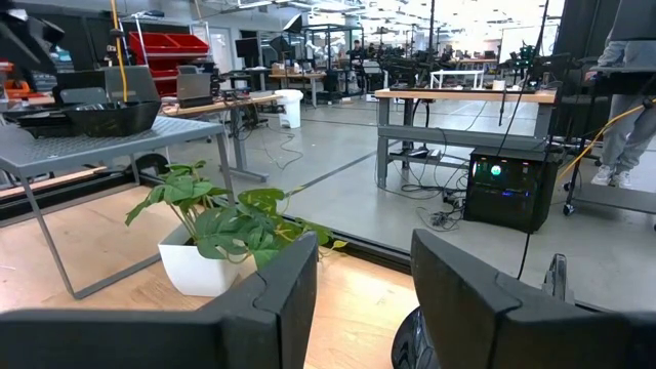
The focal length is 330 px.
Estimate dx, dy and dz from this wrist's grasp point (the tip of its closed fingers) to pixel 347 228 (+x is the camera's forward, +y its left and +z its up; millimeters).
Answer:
(2139, -115, -267)

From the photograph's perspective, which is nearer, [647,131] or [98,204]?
[98,204]

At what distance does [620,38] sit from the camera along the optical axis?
200.0cm

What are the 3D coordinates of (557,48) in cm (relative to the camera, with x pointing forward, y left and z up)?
(348.9, -243.7, 147.1)

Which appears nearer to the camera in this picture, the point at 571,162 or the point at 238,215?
the point at 238,215

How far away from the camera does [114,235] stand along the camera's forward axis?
486mm

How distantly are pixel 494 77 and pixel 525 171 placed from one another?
2.929ft

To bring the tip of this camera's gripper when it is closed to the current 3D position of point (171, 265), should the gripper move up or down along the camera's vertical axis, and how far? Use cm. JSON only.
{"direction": "down", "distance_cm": 6.3}

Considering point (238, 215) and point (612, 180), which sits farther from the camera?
point (612, 180)

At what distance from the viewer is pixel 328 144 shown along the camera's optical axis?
13.971 feet

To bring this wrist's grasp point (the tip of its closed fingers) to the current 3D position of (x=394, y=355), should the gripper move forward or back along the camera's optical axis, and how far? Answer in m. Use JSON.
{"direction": "forward", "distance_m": 0.146}

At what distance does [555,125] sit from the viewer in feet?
6.746

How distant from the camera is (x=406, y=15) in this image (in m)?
4.817

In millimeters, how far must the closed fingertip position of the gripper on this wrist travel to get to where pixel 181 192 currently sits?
243

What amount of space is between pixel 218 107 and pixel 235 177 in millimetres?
806

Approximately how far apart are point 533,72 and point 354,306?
8.399 ft

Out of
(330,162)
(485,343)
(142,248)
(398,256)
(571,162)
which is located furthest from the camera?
(330,162)

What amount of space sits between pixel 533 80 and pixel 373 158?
172.2cm

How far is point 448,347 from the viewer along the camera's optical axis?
0.078 meters

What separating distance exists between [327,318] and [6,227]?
562 mm

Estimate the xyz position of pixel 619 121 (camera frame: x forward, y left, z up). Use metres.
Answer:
(2.256, -2.009, 0.448)

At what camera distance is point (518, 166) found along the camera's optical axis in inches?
80.97

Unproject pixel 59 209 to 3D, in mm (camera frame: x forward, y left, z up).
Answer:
(578, 478, -42)

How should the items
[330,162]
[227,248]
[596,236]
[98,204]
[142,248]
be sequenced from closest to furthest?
[227,248] < [142,248] < [98,204] < [596,236] < [330,162]

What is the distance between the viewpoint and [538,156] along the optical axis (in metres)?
2.016

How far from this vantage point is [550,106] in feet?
6.733

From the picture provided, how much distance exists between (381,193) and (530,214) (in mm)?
1094
